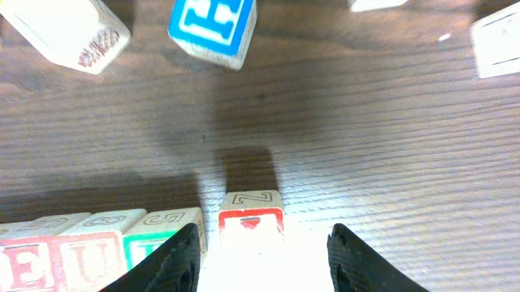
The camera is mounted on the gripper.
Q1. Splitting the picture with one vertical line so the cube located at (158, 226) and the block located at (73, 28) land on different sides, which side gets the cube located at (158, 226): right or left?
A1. Right

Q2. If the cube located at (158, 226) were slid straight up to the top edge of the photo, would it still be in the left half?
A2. Yes

